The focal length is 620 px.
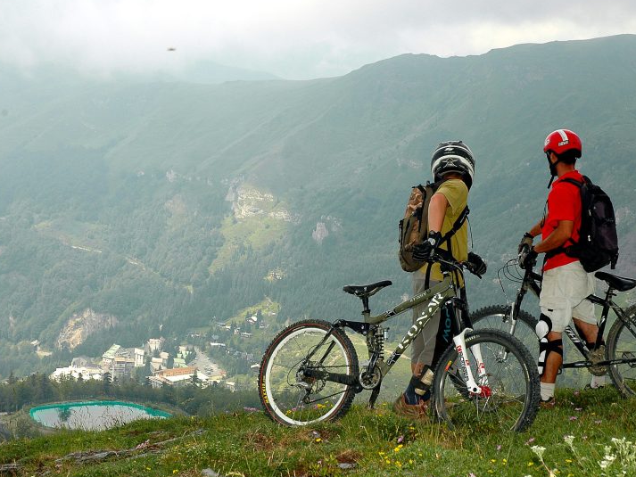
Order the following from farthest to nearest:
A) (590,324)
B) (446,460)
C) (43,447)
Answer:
(43,447) > (590,324) > (446,460)

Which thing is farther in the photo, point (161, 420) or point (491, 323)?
point (161, 420)

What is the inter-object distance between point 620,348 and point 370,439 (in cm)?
367

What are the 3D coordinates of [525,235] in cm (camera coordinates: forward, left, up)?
(794, -268, 3)

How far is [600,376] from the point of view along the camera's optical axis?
8053mm

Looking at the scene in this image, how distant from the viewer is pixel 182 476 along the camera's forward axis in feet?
19.4

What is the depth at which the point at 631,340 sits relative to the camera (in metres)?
7.81

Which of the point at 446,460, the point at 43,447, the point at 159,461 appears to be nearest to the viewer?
the point at 446,460

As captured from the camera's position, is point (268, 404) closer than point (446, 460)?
No

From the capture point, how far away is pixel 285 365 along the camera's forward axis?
802cm

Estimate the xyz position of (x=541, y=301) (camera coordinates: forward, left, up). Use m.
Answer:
(7.81, -2.83, -0.80)

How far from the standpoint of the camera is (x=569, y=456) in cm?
505

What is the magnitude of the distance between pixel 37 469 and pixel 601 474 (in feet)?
24.4

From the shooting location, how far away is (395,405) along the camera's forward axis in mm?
7883

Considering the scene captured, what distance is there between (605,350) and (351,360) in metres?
3.19

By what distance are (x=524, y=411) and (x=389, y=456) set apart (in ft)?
5.04

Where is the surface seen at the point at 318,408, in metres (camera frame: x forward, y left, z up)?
(8.01, 0.00, -2.21)

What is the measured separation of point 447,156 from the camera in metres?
7.62

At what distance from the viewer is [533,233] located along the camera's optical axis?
8.26 meters

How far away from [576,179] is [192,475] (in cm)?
549

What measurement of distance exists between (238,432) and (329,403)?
4.01 feet

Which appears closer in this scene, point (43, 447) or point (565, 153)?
point (565, 153)

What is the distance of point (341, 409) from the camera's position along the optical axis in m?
7.66
